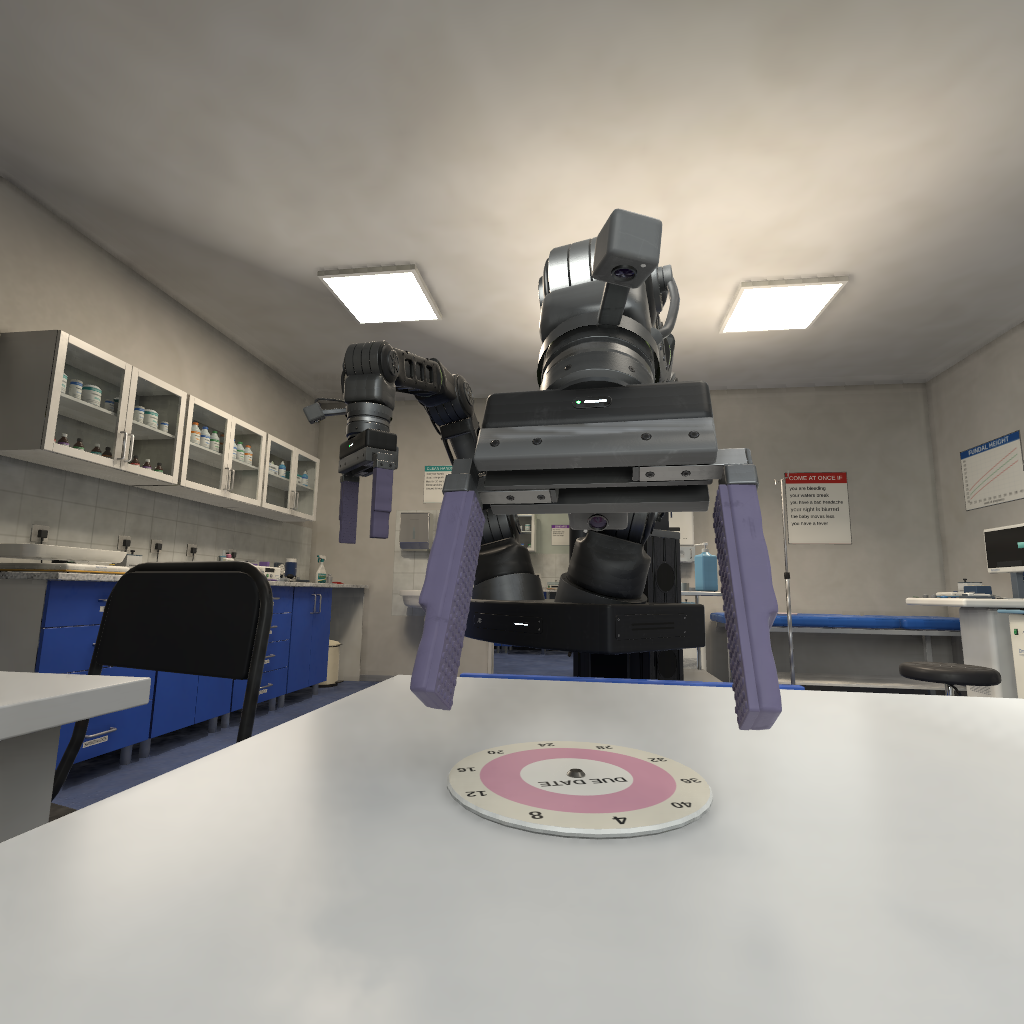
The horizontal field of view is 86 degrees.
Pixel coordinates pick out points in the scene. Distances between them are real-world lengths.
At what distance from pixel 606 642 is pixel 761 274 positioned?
3.123 m

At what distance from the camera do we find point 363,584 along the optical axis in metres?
5.207

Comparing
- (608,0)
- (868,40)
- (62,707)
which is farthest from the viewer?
(868,40)

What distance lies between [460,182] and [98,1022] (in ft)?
9.575

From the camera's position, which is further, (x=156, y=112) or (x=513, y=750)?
(x=156, y=112)

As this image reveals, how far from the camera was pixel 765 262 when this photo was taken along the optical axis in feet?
10.148

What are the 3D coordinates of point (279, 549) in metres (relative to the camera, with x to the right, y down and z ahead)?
(-2.038, 0.329, 4.795)

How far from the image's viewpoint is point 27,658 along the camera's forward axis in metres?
2.128

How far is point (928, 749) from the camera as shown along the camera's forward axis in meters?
0.294

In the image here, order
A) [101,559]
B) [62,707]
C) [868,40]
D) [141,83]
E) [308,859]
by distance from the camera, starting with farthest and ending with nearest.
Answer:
[101,559]
[141,83]
[868,40]
[62,707]
[308,859]

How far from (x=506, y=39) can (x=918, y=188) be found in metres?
2.001

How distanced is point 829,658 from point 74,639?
5056 mm

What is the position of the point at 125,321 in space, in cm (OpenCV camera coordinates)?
(-226.8, -111.8, 321.0)

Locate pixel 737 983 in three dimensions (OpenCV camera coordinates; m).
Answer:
(0.047, 0.098, 0.114)

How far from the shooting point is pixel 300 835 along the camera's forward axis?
179mm

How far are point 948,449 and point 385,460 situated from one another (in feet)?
17.342

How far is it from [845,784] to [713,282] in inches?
140.72

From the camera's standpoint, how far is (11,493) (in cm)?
257.1

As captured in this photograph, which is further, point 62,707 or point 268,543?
point 268,543

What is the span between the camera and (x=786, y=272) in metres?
3.185

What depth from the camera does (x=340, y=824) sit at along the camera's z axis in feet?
0.618

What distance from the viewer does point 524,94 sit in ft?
6.808

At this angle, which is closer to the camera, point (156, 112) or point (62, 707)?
point (62, 707)
